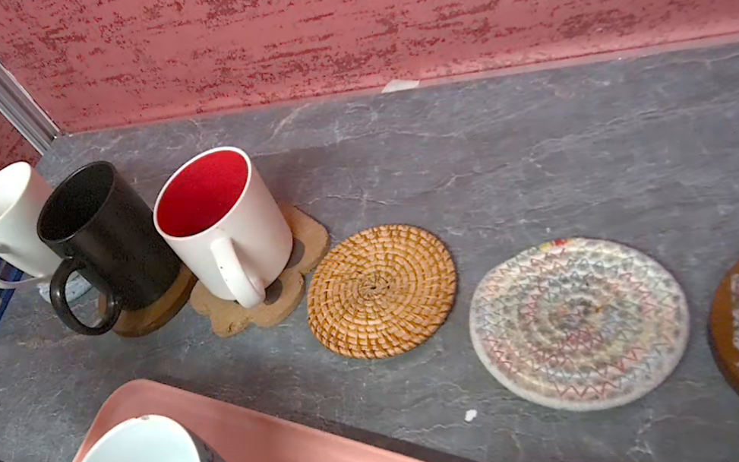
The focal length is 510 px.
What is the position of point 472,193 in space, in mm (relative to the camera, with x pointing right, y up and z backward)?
(70, 24, -406)

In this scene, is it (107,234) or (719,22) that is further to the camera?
(719,22)

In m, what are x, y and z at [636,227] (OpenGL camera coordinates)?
(0.155, -0.001, -0.353)

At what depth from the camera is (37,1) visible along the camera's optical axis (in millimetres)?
568

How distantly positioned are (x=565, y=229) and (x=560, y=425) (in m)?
0.124

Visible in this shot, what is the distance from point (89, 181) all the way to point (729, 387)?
0.443m

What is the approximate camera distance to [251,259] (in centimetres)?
36.6

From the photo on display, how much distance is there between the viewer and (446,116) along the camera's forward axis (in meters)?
0.466

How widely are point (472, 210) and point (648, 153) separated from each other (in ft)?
0.360

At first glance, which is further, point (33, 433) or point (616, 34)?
point (616, 34)

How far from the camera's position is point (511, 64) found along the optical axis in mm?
498

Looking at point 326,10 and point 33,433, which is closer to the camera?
point 33,433

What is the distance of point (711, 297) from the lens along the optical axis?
0.315 m

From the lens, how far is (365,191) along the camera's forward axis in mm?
442

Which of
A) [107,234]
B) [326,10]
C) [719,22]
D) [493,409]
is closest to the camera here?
[493,409]

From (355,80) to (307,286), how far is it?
0.245m

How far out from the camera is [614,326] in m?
0.310

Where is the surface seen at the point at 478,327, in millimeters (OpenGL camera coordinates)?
(63, -57, -330)

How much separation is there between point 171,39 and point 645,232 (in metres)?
0.486

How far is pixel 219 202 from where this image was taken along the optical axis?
40.3cm

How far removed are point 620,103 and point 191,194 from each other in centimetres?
31.7

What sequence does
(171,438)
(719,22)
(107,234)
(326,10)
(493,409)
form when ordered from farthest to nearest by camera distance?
(326,10) → (719,22) → (107,234) → (493,409) → (171,438)

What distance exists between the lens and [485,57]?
50.5 cm
